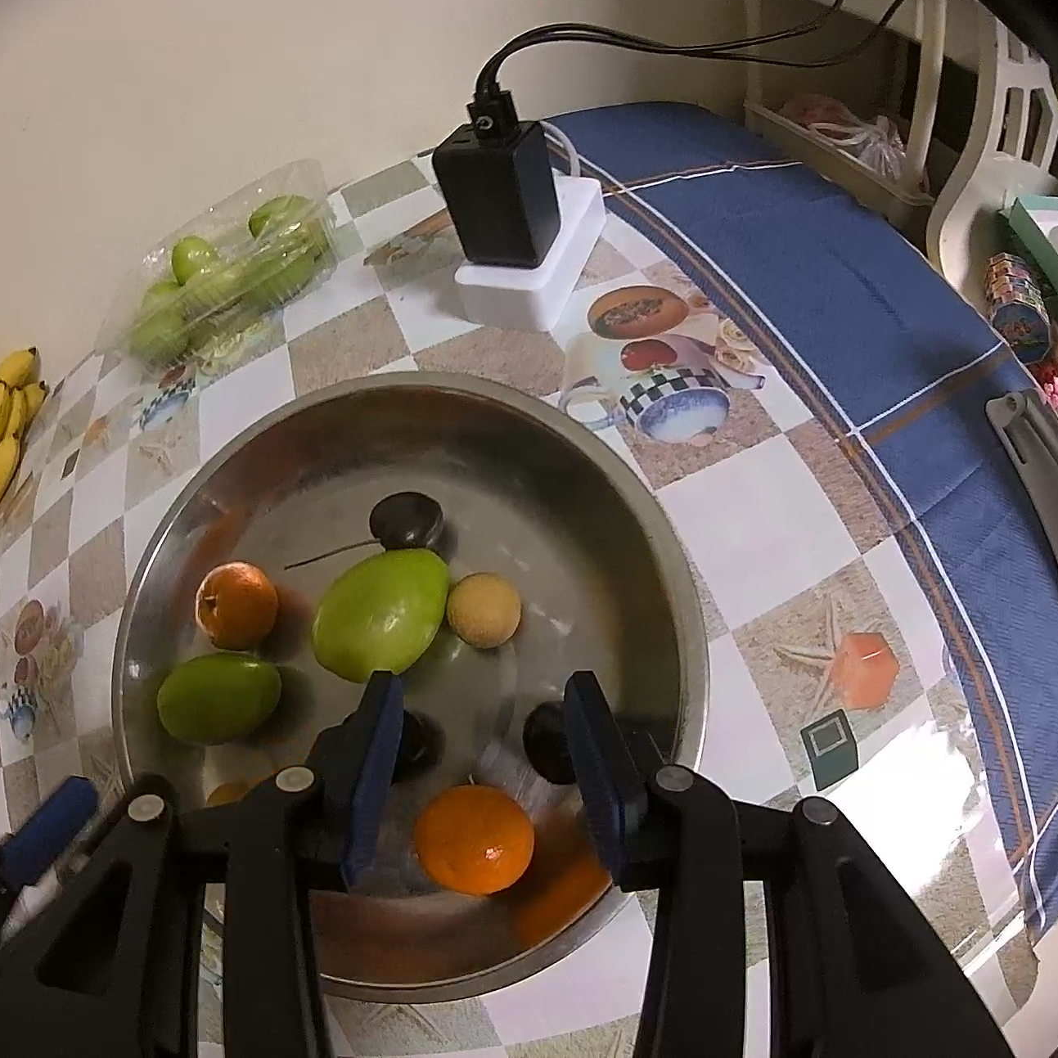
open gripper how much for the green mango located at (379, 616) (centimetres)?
3.9 centimetres
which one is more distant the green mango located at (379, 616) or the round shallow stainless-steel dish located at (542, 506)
The round shallow stainless-steel dish
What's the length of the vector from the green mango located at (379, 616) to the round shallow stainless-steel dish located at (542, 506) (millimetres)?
73 millimetres
